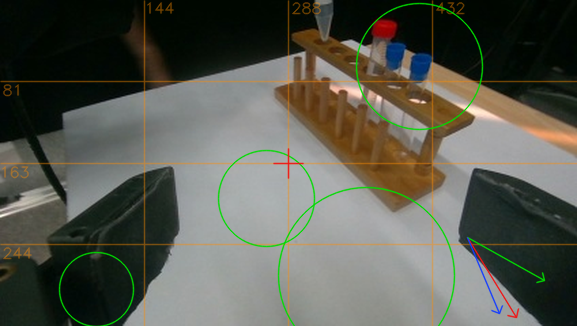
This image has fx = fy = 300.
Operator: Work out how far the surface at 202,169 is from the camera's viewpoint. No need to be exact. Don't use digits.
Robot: thirty-two centimetres
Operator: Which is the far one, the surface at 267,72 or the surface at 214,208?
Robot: the surface at 267,72
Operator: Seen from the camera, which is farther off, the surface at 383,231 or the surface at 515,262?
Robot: the surface at 383,231
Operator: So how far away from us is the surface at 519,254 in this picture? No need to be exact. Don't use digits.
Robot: seven centimetres
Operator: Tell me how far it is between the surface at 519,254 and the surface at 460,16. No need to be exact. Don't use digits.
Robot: one hundred fifty-two centimetres
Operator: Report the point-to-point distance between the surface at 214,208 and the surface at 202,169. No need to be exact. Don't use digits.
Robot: six centimetres
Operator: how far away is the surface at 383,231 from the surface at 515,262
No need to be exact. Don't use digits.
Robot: twenty centimetres
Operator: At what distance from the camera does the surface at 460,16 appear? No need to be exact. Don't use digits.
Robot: one hundred twenty-six centimetres
